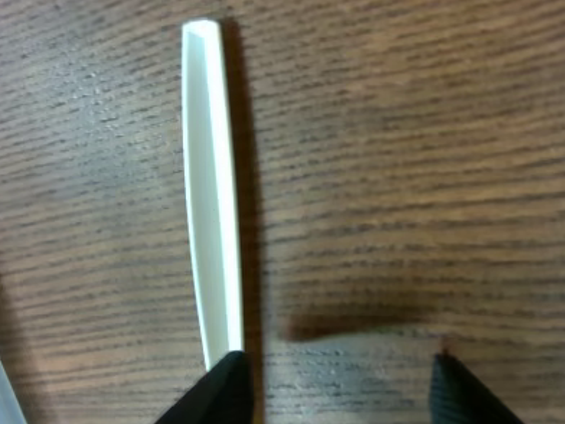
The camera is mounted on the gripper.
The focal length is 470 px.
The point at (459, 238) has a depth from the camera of 86 millimetres.
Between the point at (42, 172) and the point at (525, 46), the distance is 109 millimetres.
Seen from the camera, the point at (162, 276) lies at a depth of 114 millimetres.
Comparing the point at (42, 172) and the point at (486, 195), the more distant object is the point at (42, 172).
